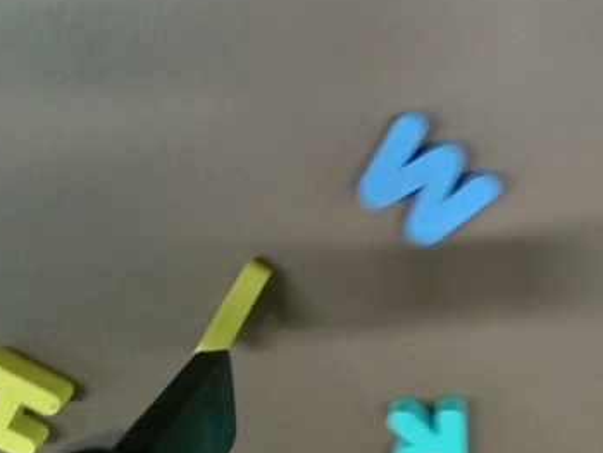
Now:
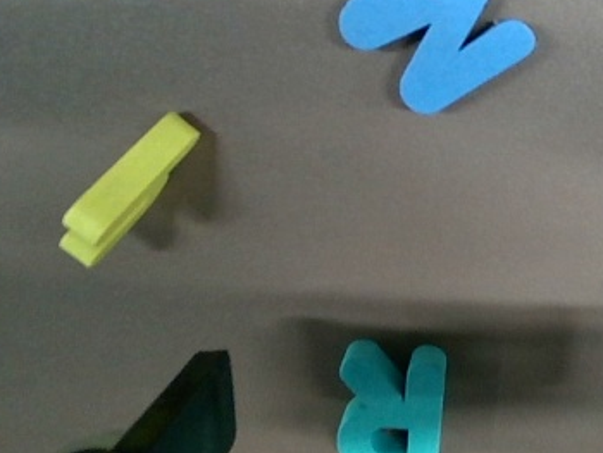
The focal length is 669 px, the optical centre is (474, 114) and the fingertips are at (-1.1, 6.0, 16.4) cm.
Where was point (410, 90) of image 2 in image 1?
[414, 230]
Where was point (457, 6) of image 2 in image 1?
[439, 172]
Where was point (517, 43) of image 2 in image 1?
[488, 189]
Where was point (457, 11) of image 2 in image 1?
[440, 176]
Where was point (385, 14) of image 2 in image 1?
[388, 185]
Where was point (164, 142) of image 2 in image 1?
[250, 281]
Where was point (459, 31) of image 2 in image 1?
[443, 189]
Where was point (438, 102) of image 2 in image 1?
[435, 236]
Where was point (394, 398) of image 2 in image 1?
[429, 435]
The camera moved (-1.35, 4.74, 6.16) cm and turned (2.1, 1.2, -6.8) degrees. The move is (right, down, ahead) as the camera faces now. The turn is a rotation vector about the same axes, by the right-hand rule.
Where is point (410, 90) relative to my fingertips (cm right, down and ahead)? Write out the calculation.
Match in image 1: (414, 230)
Lens distortion: small
Without the rotation = (414, 230) rotated by (-2.1, -1.2, 6.8) degrees = (385, 247)
Parallax in y = 247 - 90 = 157 px
Pixels from centre = 247 - 114 = 133 px
Depth = (focal length · move down - pixels from centre · move ahead) / parallax = (669 · 4.74 - 133 · 6.16) / 157 = (3171.06 - 819.28) / 157 = 2351.78 / 157 = 15.0 cm
Right of the camera = (x - centre x) · depth / focal length = (410 - 474) · 15.0 / 669 = -1.4 cm
Down from the camera = (y - centre y) · depth / focal length = (90 - 114) · 15.0 / 669 = -0.5 cm
Offset = (right, down, depth) - fingertips = (-1.4, -0.5, 15.0) - (-1.1, 6.0, 16.4) = (-0.3, -6.5, -1.4) cm
Between the fingers? no
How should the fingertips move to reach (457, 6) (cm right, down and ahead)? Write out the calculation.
Match in image 1: (439, 172)
Lens distortion: small
Without the rotation = (439, 172) rotated by (-2.1, -1.2, 6.8) degrees = (417, 191)
Parallax in y = 191 - 6 = 185 px
Pixels from centre = 191 - 114 = 77 px
Depth = (focal length · move down - pixels from centre · move ahead) / parallax = (669 · 4.74 - 77 · 6.16) / 185 = (3171.06 - 474.32) / 185 = 2696.74 / 185 = 14.6 cm
Right of the camera = (x - centre x) · depth / focal length = (457 - 474) · 14.6 / 669 = -0.4 cm
Down from the camera = (y - centre y) · depth / focal length = (6 - 114) · 14.6 / 669 = -2.4 cm
Offset = (right, down, depth) - fingertips = (-0.4, -2.4, 14.6) - (-1.1, 6.0, 16.4) = (0.7, -8.4, -1.8) cm
Between the fingers? no
